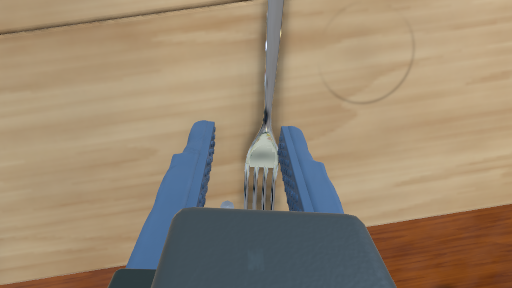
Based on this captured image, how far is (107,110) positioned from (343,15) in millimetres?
174

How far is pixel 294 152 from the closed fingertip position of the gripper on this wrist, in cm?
3.7

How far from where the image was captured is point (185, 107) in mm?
220

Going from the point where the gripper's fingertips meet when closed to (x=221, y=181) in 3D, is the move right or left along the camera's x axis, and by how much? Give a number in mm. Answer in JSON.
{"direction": "left", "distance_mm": 21}

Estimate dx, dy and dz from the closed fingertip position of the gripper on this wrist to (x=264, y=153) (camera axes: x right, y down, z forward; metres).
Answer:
(0.011, 0.010, 0.058)

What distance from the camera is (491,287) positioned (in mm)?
681

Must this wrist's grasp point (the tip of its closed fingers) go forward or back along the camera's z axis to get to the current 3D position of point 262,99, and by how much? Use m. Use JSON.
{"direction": "forward", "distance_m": 0.054}

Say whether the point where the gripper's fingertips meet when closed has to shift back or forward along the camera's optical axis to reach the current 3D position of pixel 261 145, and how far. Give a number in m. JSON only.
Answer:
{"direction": "forward", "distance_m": 0.054}

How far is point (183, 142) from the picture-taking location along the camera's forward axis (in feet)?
0.746

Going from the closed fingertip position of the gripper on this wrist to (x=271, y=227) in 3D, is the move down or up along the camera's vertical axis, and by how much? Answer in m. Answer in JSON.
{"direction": "down", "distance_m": 0.016}

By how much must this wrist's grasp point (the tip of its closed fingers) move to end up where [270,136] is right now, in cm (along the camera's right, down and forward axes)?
(1.5, -0.2, 5.0)

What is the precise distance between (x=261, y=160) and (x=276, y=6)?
105 mm

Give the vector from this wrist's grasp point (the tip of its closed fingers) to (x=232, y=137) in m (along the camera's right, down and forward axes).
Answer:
(-0.012, -0.001, 0.060)

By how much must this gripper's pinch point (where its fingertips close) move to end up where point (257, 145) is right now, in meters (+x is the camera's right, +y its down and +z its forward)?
(0.006, 0.005, 0.053)

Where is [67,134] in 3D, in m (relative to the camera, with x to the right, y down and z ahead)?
(-0.133, -0.007, 0.220)

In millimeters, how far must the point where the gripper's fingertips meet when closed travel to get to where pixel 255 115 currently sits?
59

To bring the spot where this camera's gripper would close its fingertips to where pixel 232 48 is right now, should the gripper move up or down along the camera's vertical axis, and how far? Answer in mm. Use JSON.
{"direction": "up", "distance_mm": 61}

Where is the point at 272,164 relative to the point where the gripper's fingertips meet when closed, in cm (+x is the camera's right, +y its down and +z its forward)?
(1.7, 1.9, 6.4)

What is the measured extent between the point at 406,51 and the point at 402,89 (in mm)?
27

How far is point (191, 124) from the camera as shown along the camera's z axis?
224mm
